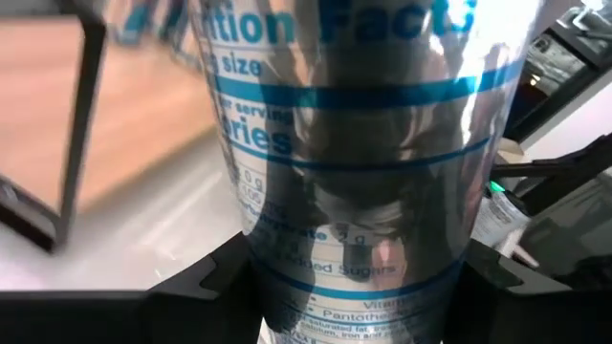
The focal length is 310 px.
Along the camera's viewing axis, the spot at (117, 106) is two hundred ninety-one millimetres out.
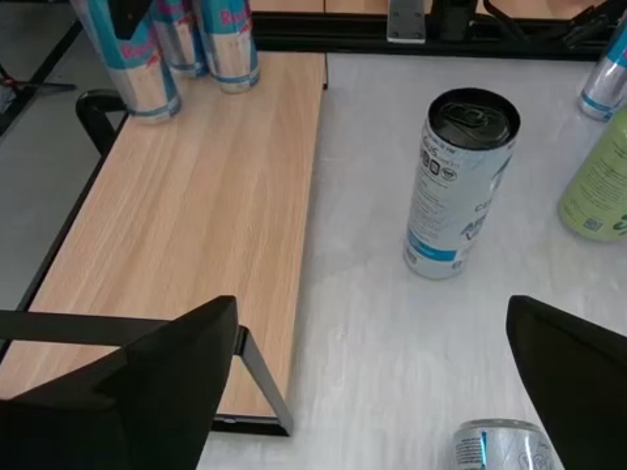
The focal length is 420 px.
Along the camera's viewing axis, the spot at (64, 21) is two thousand three hundred fifty-one millimetres out.
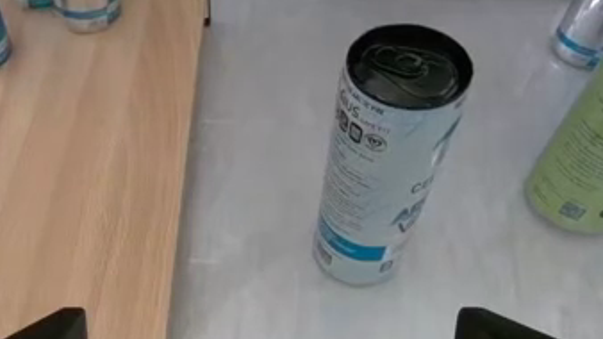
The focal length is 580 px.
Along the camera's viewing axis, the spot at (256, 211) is three hundred ninety-nine millimetres out.
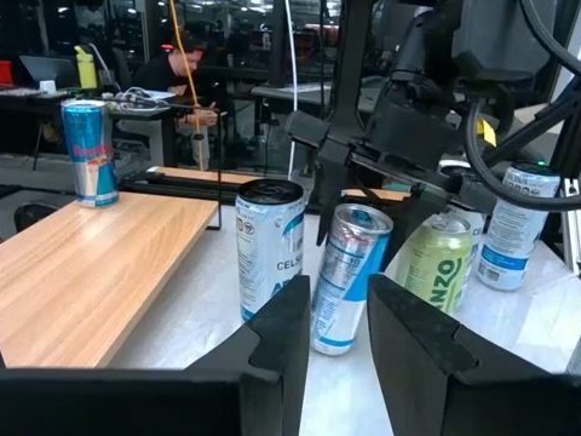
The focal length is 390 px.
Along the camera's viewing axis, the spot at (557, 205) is two hundred fourteen millimetres out.
